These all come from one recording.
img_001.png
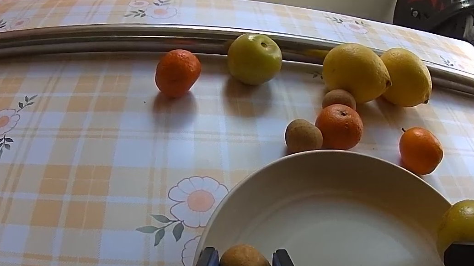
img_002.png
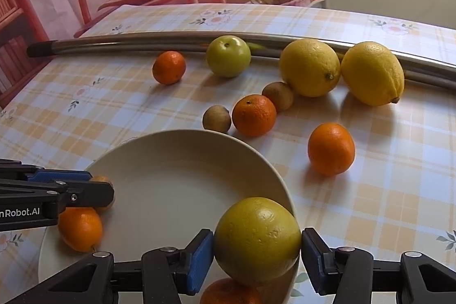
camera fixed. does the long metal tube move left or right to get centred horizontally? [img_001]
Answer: Right
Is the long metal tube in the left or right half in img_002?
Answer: Right
